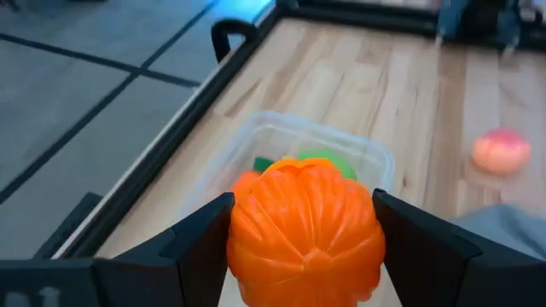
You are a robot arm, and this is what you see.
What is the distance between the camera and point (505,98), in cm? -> Its depth is about 39.8 cm.
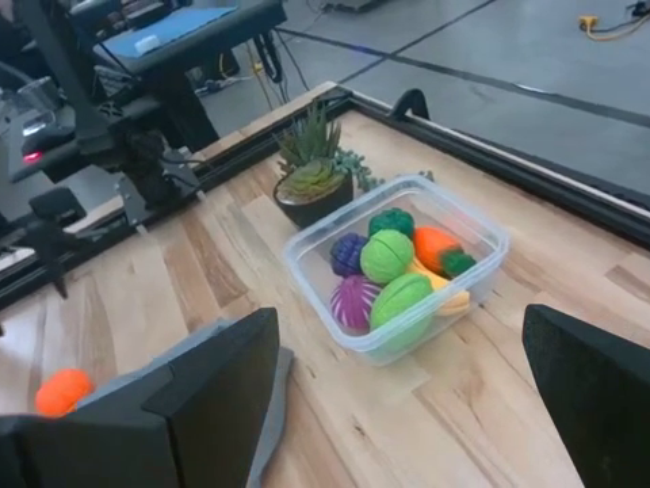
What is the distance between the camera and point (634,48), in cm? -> Its depth is about 232.2 cm.
